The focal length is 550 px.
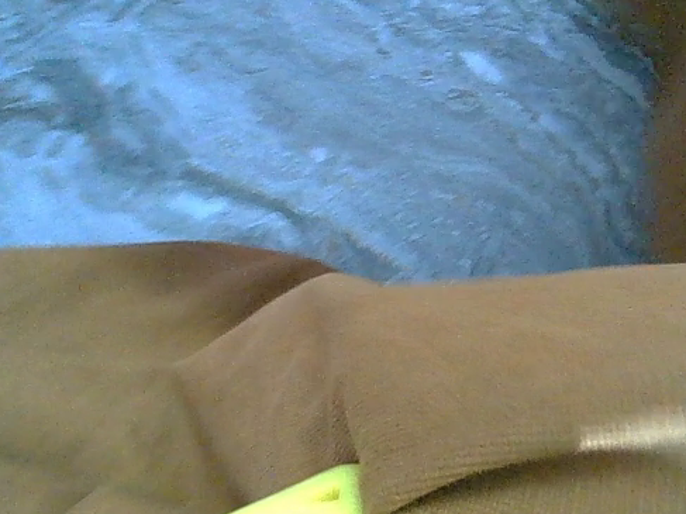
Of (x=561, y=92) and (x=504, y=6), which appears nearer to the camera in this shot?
(x=561, y=92)

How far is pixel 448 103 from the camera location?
334mm

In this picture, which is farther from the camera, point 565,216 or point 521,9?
point 521,9

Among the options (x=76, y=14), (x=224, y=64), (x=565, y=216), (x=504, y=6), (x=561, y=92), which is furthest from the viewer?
(x=76, y=14)

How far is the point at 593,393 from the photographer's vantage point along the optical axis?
2.94 inches

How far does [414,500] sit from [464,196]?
0.257 m

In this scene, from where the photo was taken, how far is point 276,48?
1.241 feet

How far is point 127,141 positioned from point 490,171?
240mm

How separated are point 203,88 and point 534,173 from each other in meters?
0.225

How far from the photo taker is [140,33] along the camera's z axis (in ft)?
1.351

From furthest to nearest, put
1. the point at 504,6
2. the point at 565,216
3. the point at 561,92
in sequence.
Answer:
the point at 504,6 → the point at 561,92 → the point at 565,216

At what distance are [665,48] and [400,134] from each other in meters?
0.159

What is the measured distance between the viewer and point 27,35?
437mm

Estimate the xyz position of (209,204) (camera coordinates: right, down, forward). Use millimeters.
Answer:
(-82, -32, 346)

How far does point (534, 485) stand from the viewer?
0.067 meters

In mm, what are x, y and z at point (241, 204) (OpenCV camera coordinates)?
(-61, -31, 341)

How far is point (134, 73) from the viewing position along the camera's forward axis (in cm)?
39.9

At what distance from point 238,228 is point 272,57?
0.125 m

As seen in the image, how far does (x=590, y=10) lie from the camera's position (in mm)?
335

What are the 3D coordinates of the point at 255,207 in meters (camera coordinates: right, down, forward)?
(-0.052, -0.029, 0.337)

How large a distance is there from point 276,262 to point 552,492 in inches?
9.11

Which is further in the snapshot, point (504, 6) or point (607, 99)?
point (504, 6)

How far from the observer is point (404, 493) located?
69mm
